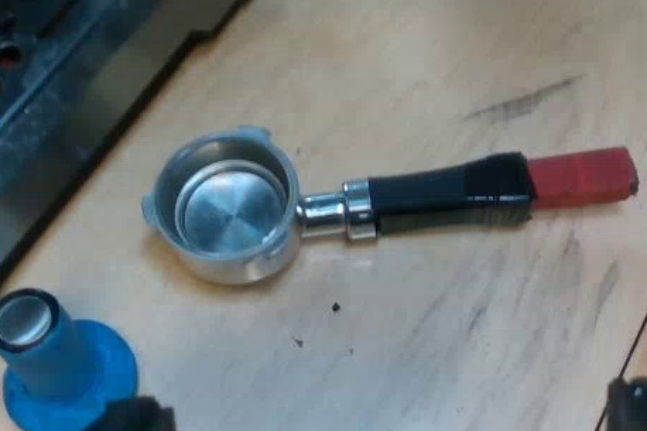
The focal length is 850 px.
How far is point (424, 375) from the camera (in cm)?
35.7
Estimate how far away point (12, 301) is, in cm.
29.1
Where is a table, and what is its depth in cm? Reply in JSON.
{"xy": [468, 368], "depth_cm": 35.9}
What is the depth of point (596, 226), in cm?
39.3
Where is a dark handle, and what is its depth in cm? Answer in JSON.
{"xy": [448, 194], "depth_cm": 37.1}
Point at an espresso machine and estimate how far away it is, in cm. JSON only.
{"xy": [30, 43], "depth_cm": 35.7}
